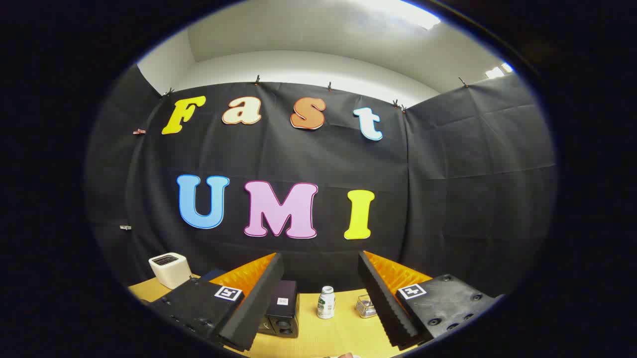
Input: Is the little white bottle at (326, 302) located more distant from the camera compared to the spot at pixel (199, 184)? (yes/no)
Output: no
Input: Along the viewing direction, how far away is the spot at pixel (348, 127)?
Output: It's about 91.7 centimeters away.
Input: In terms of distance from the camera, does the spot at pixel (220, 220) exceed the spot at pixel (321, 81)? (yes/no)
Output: no
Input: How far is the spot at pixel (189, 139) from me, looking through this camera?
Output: Somewhere near 69.8 centimeters.
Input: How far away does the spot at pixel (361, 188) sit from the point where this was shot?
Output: The spot at pixel (361, 188) sits about 87.1 centimeters away.
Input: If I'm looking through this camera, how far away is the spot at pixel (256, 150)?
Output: Roughly 78.4 centimeters from the viewpoint.
